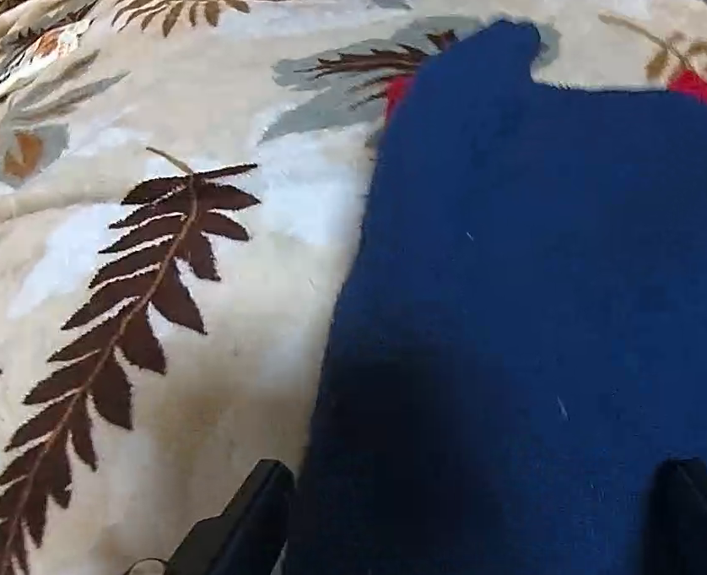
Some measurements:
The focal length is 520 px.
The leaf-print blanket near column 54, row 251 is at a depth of 194mm.
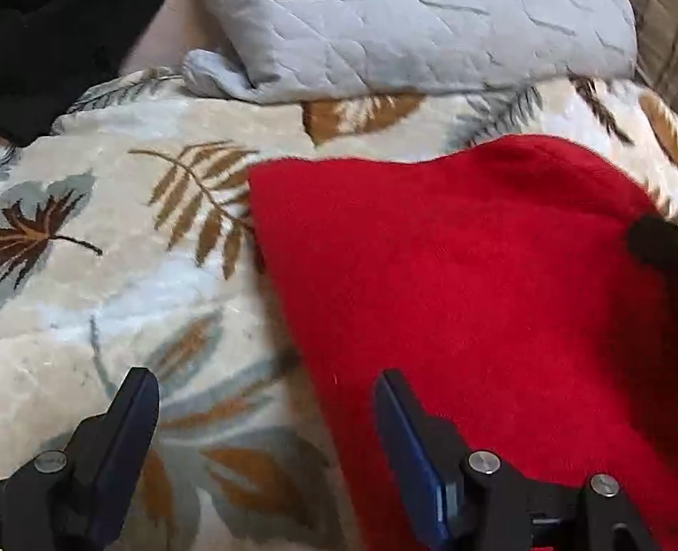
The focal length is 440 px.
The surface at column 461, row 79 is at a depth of 387mm.
